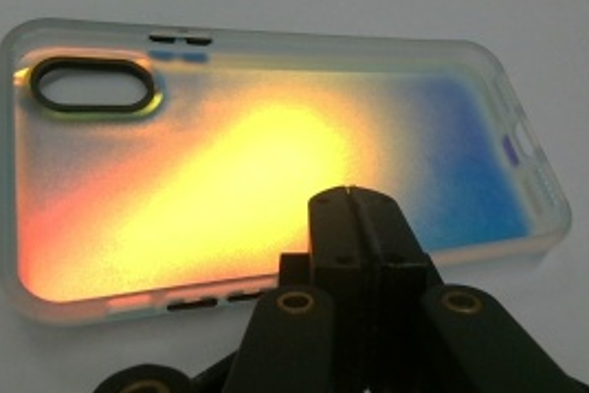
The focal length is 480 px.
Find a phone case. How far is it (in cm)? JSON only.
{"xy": [161, 183], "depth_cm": 12.0}
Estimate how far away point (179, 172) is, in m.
0.122
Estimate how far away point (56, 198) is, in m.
0.111
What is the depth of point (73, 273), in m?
0.105
